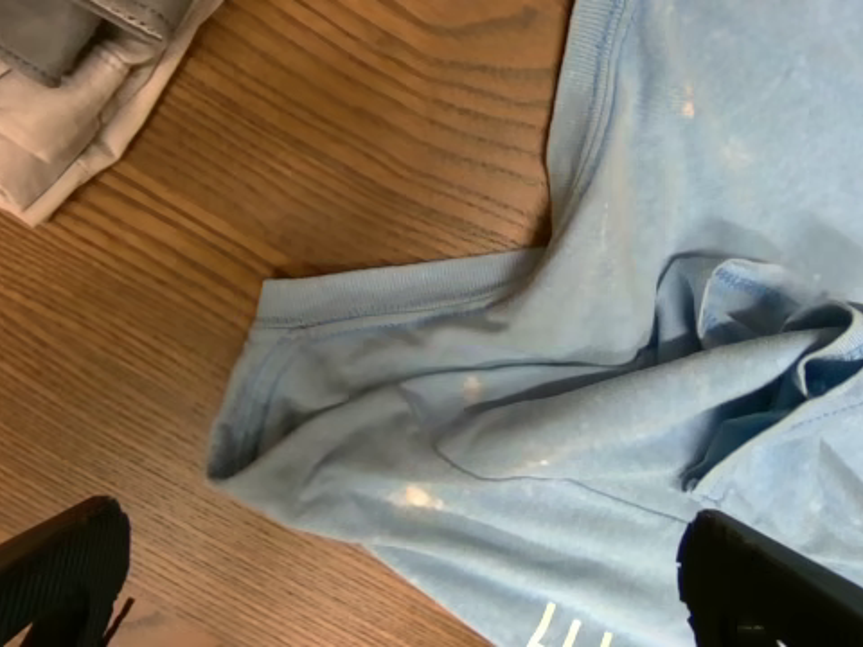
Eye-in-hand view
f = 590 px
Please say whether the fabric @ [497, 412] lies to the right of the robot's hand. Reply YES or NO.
YES
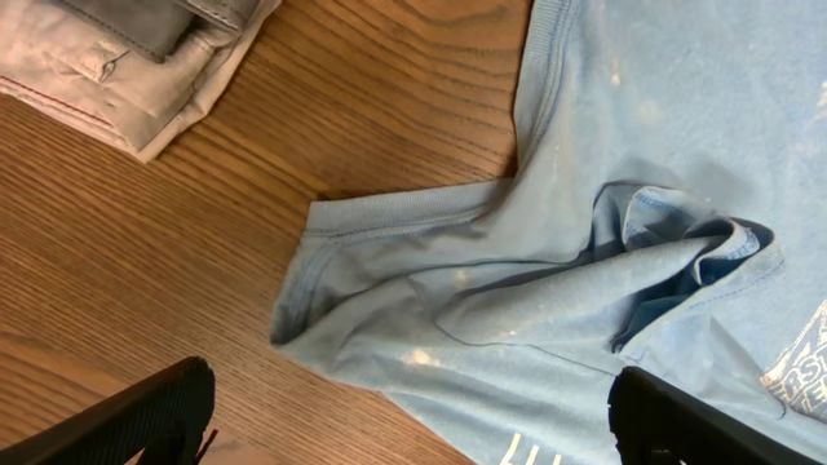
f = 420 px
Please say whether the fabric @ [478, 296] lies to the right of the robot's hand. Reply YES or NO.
YES
